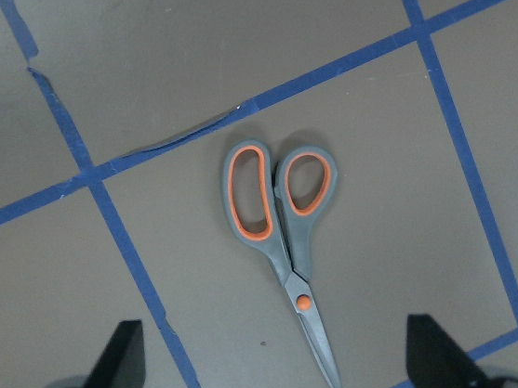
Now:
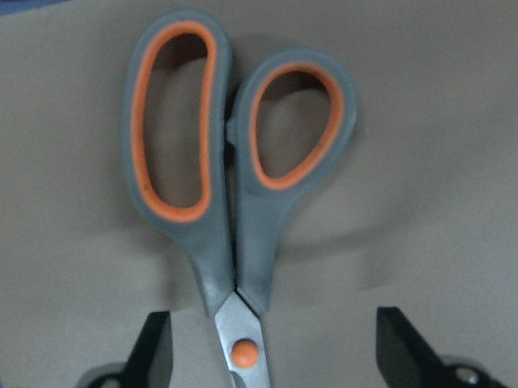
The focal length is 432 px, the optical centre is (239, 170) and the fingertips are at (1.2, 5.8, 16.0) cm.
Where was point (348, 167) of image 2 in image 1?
[339, 196]
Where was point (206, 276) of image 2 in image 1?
[277, 265]
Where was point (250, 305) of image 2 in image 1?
[302, 277]
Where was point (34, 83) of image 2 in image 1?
[175, 185]
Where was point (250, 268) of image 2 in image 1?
[298, 258]
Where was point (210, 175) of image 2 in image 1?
[270, 215]
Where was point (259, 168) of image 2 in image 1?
[294, 207]
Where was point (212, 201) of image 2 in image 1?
[273, 227]
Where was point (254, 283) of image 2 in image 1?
[302, 265]
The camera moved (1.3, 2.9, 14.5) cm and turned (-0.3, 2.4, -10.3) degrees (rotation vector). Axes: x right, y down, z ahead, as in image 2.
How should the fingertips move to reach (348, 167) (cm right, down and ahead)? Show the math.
Match in image 1: (339, 196)
Lens distortion: small
With the camera's turn undone = (339, 196) rotated by (0.3, -2.4, 10.3) degrees = (314, 209)
Parallax in y = 209 - 167 = 42 px
Pixels from centre = 209 - 170 = 39 px
Depth = (focal length * move down - pixels from centre * move ahead) / parallax = (432 * 2.9 - 39 * 14.5) / 42 = (1252.8 - 565.5) / 42 = 687.3 / 42 = 16.4 cm
Right of the camera = (x - centre x) * depth / focal length = (348 - 239) * 16.4 / 432 = 4.1 cm
Down from the camera = (y - centre y) * depth / focal length = (167 - 170) * 16.4 / 432 = -0.1 cm
Offset = (right, down, depth) - fingertips = (4.1, -0.1, 16.4) - (1.2, 5.8, 16.0) = (2.9, -5.9, 0.4) cm
Is that point where the fingertips would close? no
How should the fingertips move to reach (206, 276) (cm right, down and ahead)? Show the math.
Match in image 1: (277, 265)
Lens distortion: small
With the camera's turn undone = (277, 265) rotated by (0.3, -2.4, 10.3) degrees = (242, 266)
Parallax in x = 242 - 206 = 36 px
Pixels from centre = 242 - 239 = 3 px
Depth = (focal length * move right - pixels from centre * move ahead) / parallax = (432 * 1.3 - 3 * 14.5) / 36 = (561.6 - 43.5) / 36 = 518.1 / 36 = 14.4 cm
Right of the camera = (x - centre x) * depth / focal length = (206 - 239) * 14.4 / 432 = -1.1 cm
Down from the camera = (y - centre y) * depth / focal length = (276 - 170) * 14.4 / 432 = 3.5 cm
Offset = (right, down, depth) - fingertips = (-1.1, 3.5, 14.4) - (1.2, 5.8, 16.0) = (-2.3, -2.3, -1.6) cm
Is that point where the fingertips would close? no
